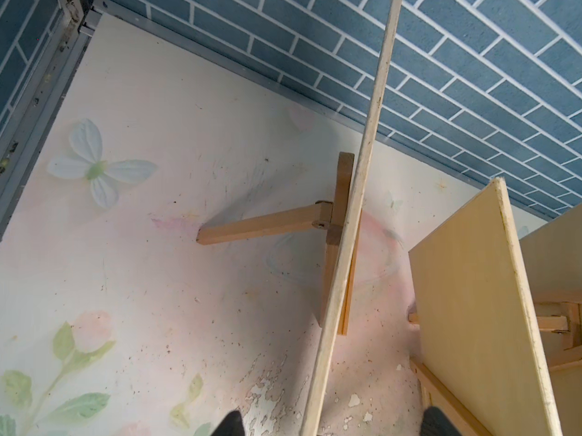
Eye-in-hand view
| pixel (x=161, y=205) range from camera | 0.465m |
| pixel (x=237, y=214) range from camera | 0.490m |
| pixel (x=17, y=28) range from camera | 0.456m |
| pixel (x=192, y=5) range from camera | 0.513m |
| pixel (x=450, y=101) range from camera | 0.535m |
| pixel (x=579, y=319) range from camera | 0.376m |
